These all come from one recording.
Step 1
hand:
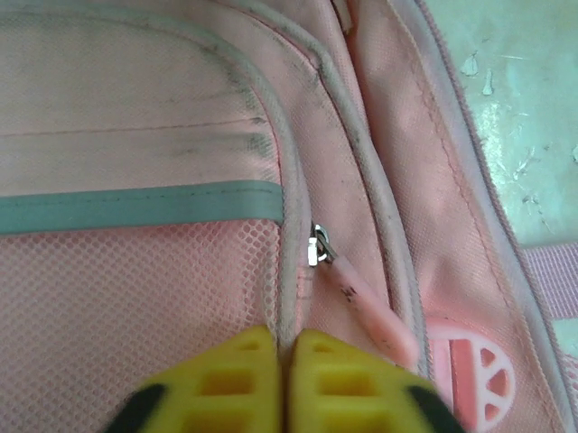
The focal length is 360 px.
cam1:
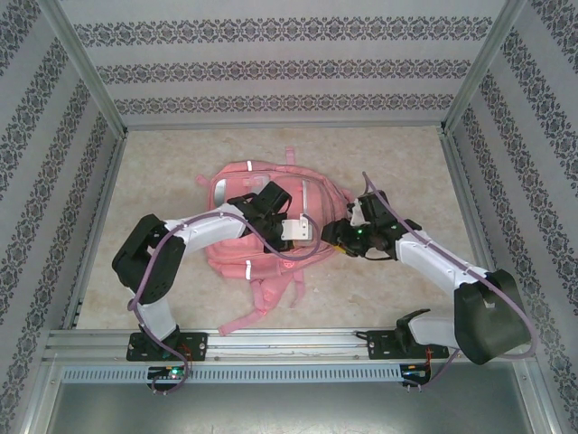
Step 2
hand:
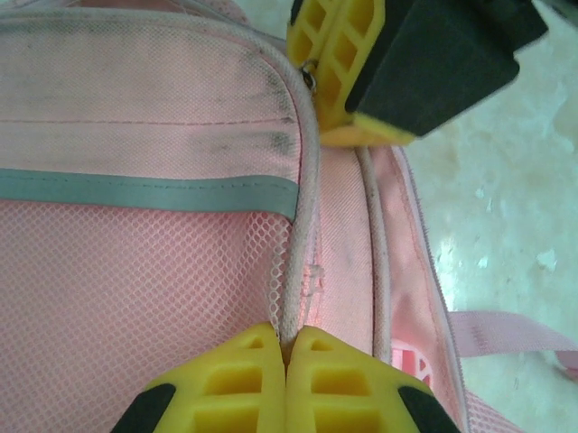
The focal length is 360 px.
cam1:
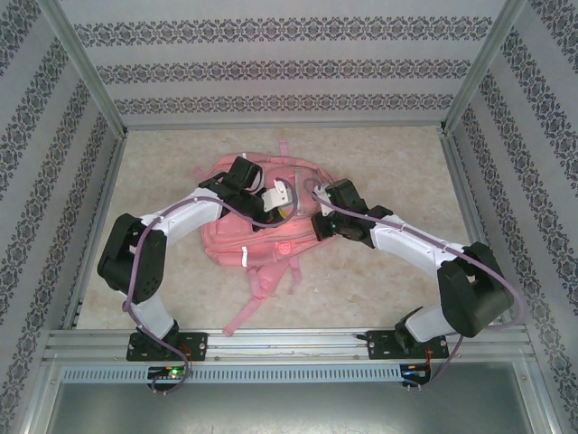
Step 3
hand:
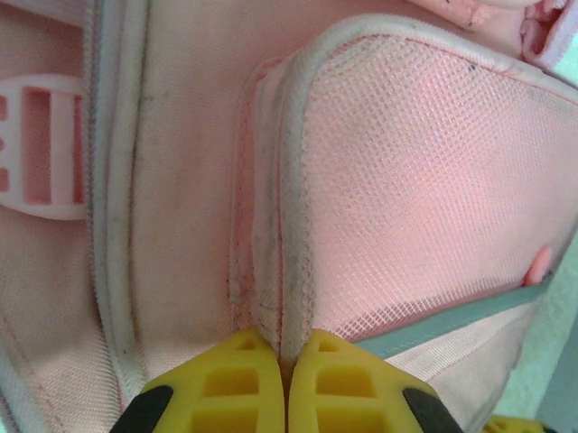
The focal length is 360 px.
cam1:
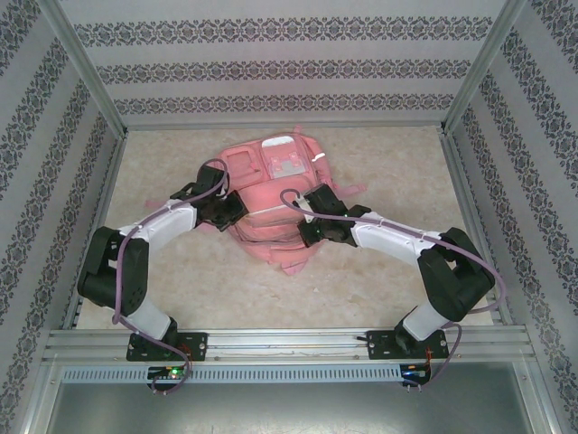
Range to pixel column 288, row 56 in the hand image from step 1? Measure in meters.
0.105 meters
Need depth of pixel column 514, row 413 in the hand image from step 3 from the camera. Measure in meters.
0.499 meters
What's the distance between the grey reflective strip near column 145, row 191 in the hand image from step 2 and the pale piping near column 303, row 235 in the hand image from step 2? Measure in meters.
0.050 meters
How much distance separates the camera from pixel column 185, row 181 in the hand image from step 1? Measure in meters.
0.094 meters
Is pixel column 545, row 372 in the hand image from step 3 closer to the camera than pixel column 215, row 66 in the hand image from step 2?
no
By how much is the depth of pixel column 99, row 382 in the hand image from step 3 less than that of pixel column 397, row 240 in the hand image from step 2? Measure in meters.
0.061 meters
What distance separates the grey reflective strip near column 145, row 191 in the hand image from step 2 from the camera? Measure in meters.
0.106 meters
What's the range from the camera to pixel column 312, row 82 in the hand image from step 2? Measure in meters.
0.117 meters
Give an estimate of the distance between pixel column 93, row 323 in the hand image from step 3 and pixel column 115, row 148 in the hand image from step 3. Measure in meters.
0.047 meters
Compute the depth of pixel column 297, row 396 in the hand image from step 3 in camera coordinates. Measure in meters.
0.061 meters
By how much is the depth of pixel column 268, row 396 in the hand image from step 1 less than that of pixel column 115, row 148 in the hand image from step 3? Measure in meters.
0.021 meters
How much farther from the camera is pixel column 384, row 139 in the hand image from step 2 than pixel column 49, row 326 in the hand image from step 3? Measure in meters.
0.029 meters
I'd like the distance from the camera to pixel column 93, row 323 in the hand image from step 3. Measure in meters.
0.094 meters
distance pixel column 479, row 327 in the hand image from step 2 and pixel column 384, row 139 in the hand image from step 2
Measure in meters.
0.144 meters
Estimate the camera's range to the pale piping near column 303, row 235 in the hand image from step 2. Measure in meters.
0.093 meters
